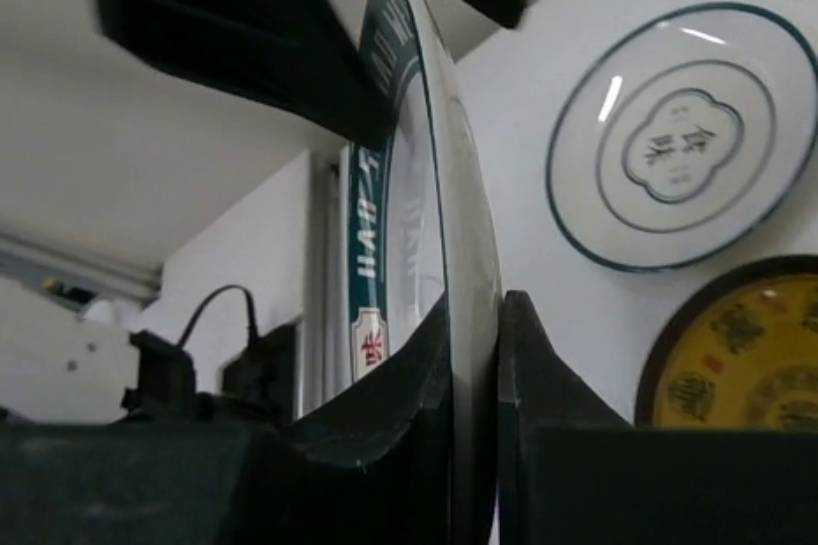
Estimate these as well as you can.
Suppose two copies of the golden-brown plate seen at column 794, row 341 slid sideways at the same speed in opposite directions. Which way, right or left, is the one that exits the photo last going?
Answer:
left
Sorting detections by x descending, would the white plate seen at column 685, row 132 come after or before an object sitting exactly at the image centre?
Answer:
before
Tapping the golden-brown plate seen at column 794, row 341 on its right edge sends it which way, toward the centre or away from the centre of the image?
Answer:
toward the centre
